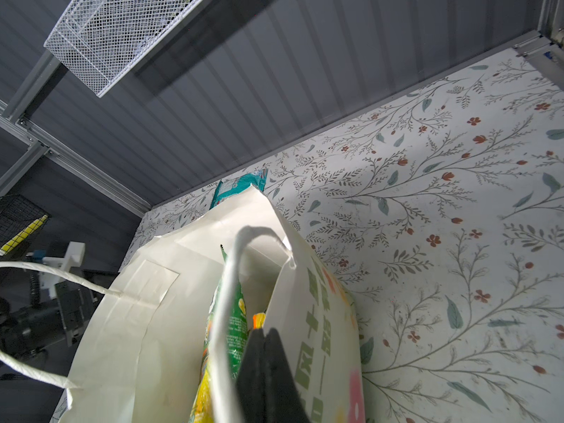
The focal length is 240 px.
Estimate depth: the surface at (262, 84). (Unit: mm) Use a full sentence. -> The camera is separated from the surface at (262, 84) by 556 mm.
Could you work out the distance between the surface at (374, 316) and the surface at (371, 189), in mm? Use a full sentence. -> Measured in 3D, the distance from the surface at (374, 316) to the surface at (371, 189) is 206 mm.
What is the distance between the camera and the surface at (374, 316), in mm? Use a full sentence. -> The surface at (374, 316) sits 337 mm from the camera.
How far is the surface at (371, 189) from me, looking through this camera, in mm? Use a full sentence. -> Seen from the camera, the surface at (371, 189) lies at a depth of 444 mm.
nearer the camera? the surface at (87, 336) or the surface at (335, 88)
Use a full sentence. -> Between the surface at (335, 88) and the surface at (87, 336), the nearer to the camera turns out to be the surface at (87, 336).
